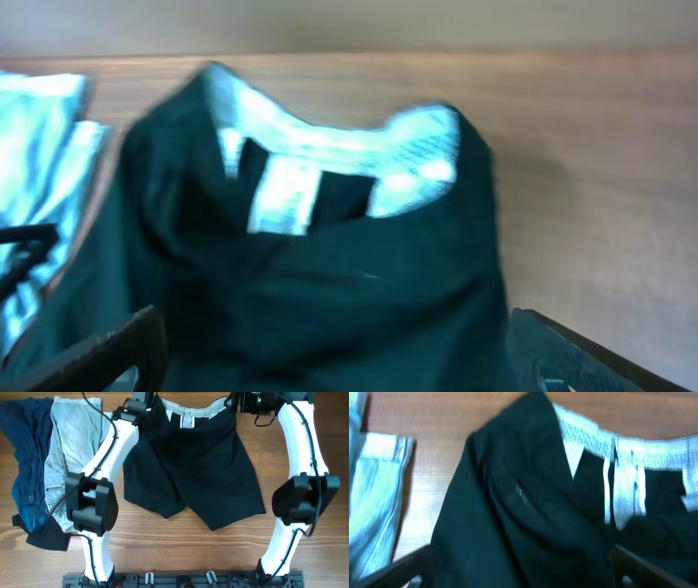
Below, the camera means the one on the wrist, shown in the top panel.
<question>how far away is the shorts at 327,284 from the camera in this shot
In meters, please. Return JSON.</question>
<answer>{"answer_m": 0.308}</answer>
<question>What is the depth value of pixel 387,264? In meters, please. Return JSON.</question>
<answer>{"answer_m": 0.291}</answer>
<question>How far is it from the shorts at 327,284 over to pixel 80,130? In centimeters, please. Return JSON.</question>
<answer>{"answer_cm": 38.9}</answer>
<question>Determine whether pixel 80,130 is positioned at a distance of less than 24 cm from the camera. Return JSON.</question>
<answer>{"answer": false}</answer>
